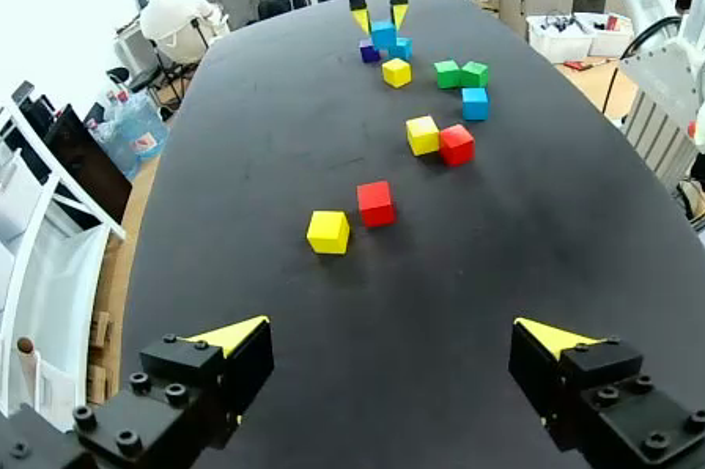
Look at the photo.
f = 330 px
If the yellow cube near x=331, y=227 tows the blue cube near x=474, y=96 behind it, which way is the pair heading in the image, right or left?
left
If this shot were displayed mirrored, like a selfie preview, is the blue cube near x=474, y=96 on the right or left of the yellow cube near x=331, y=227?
left
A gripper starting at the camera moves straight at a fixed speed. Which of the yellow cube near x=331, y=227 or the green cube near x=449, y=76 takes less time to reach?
the yellow cube
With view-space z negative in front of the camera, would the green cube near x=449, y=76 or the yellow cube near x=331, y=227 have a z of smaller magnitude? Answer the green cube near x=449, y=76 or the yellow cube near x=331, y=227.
the yellow cube
